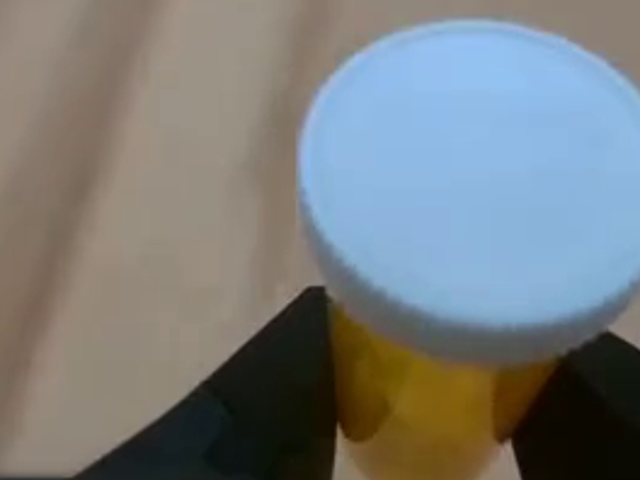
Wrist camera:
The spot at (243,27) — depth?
218 mm.
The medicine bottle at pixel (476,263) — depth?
52 mm.
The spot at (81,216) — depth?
190 mm.
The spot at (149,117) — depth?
204 mm.
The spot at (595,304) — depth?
51 mm.
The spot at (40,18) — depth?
223 mm.
